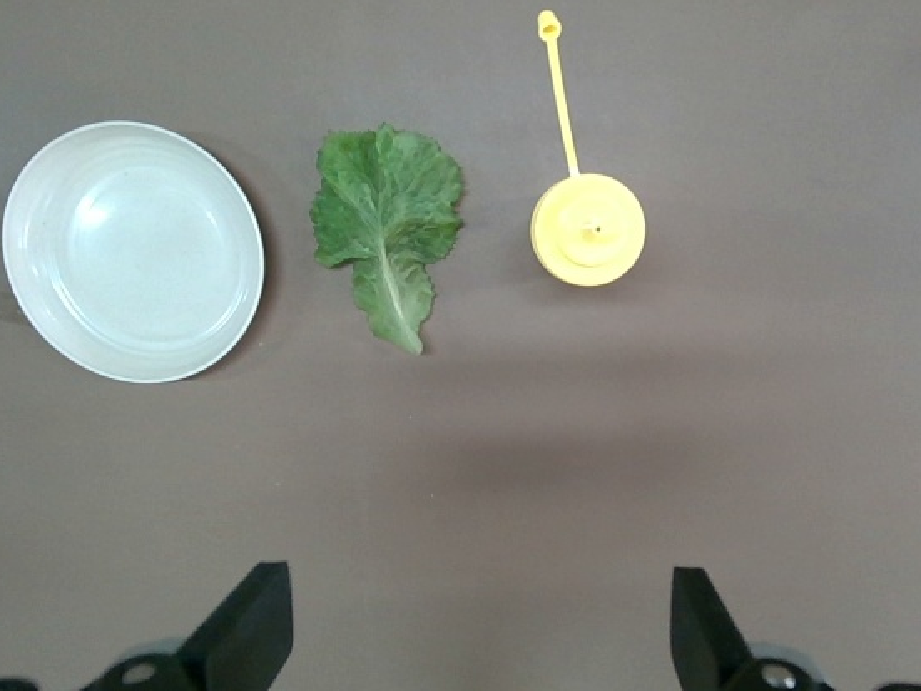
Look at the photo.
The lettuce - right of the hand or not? no
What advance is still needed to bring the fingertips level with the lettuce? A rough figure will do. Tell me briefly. 35 centimetres from the fingertips.
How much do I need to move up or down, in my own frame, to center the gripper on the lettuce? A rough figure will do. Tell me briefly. About 11 centimetres up.
